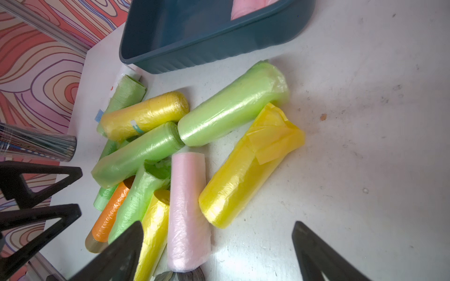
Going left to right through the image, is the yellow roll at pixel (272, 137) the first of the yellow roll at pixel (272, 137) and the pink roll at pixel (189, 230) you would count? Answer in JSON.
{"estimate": "no"}

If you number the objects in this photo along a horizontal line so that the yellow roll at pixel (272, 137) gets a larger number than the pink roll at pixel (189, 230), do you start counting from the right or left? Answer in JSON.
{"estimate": "left"}

